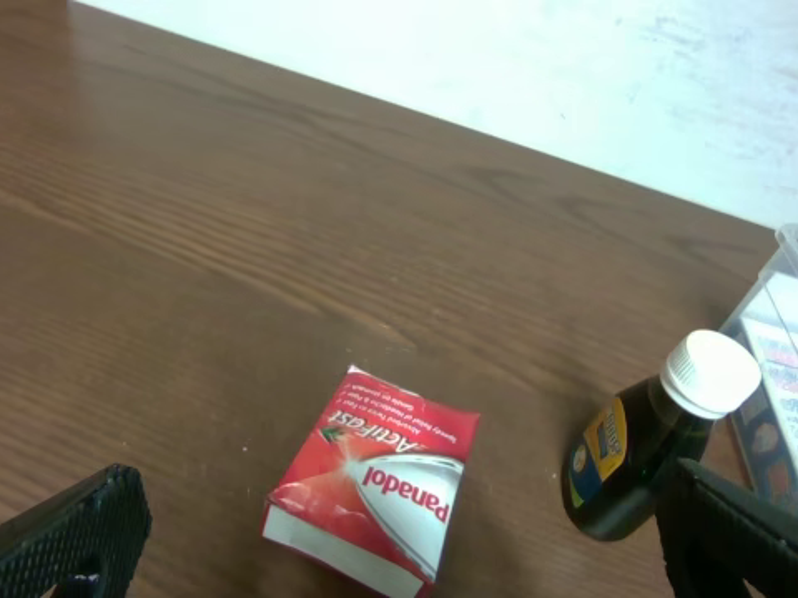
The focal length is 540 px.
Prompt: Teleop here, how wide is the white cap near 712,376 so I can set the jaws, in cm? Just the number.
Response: 3.0

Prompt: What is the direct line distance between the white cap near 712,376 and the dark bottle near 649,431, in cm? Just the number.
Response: 3.6

